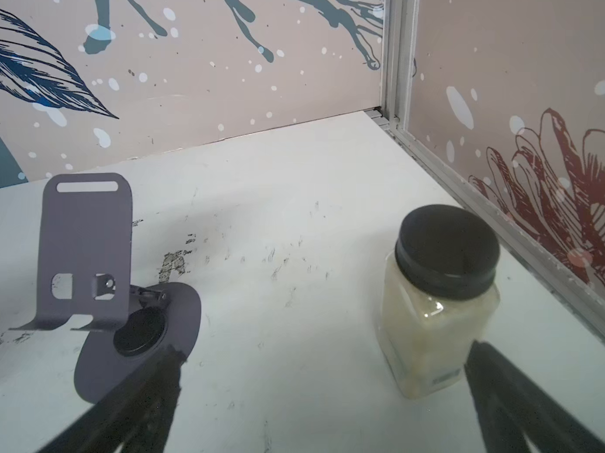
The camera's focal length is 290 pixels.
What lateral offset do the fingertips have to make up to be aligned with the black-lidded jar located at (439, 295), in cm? right: 4.3
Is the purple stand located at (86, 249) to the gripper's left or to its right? left
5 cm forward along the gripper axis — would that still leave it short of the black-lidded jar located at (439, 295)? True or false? False.
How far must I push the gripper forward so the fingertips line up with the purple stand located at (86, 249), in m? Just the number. 0.075
